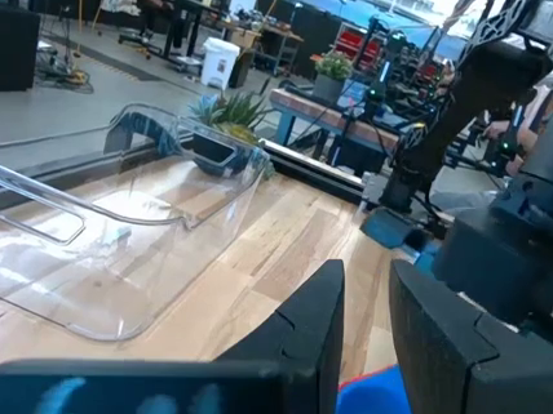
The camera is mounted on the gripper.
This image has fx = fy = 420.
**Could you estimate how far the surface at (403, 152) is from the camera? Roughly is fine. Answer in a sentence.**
Looking through the camera, the surface at (403, 152) is about 69 centimetres away.

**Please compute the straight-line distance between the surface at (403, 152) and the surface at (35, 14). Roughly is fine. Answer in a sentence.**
From the surface at (403, 152) to the surface at (35, 14) it is 372 centimetres.

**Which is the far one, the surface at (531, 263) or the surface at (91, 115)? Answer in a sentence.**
Ranking the surface at (531, 263) and the surface at (91, 115) by depth, the farther comes out as the surface at (91, 115).

